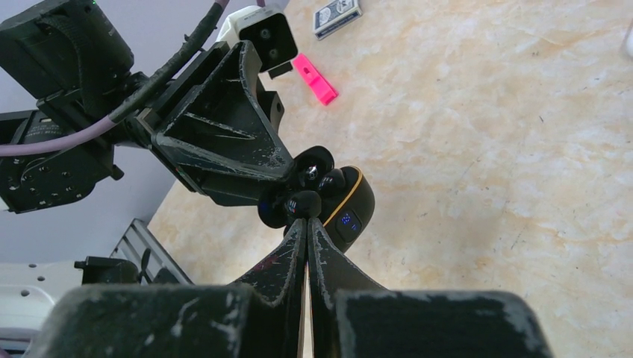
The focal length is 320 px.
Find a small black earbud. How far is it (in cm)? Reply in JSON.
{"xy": [333, 183], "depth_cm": 16.7}
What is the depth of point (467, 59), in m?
0.387
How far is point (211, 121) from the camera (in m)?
0.192
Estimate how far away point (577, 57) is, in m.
0.314
